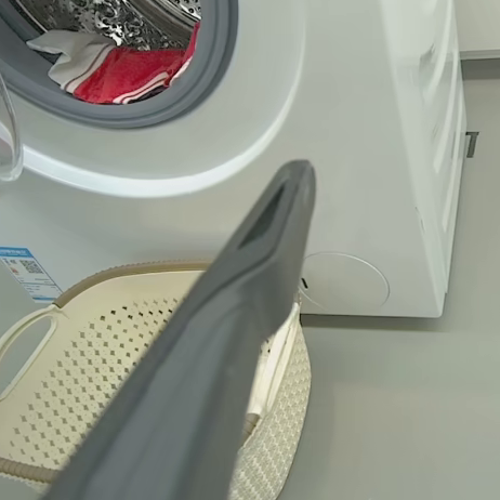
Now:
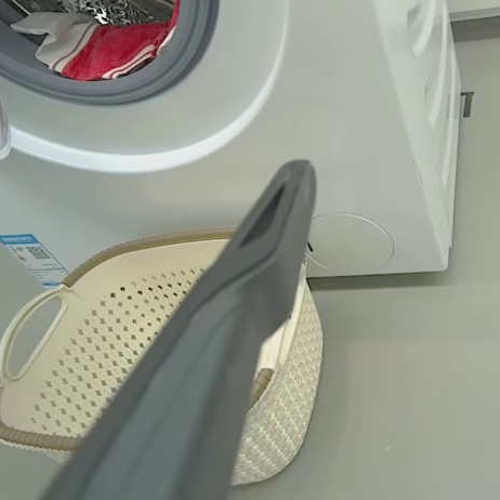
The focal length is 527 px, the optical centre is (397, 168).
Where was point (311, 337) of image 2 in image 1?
[299, 378]
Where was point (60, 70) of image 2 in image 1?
[71, 91]
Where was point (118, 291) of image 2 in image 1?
[108, 314]
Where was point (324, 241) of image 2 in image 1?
[318, 278]
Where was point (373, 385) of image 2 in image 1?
[360, 431]
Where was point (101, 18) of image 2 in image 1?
[116, 36]
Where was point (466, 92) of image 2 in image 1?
[472, 132]
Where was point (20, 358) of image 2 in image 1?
[4, 379]
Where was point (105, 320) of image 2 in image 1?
[93, 343]
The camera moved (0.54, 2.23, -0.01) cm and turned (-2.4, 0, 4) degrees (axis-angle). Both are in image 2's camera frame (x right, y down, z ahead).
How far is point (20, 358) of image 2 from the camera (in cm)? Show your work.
Same point in image 1: (4, 379)
Lens distortion: too large to triangulate
Depth by eye ≈ 50.0 cm
